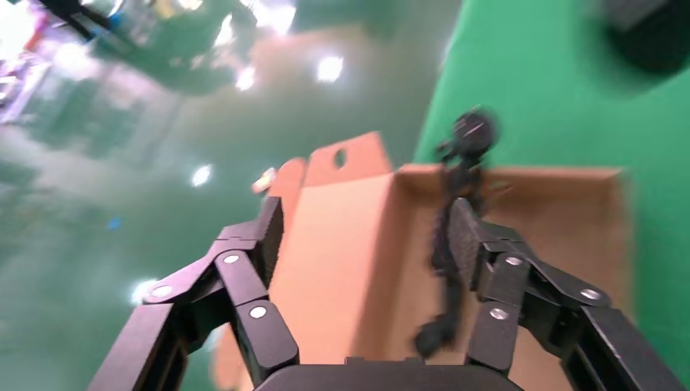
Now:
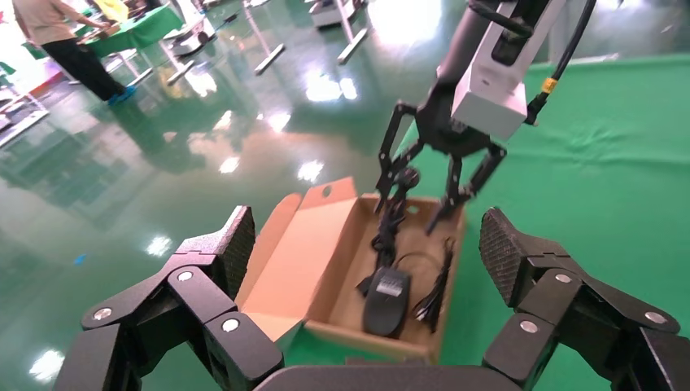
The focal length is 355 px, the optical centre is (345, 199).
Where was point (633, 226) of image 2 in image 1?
out of view
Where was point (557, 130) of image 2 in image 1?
out of view
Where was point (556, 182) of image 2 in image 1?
out of view
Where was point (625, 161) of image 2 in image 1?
out of view
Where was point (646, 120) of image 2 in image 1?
out of view
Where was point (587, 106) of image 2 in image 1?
out of view
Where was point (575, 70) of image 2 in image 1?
out of view
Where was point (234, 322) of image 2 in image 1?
on the gripper
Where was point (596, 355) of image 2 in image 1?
on the gripper
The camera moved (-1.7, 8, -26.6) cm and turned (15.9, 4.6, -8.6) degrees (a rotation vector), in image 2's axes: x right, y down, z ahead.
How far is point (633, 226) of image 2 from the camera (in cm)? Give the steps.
In image 1: out of view, so can't triangulate
Estimated depth: about 47.4 cm
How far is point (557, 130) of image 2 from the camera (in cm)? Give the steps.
In image 1: out of view, so can't triangulate
Estimated depth: about 62.9 cm
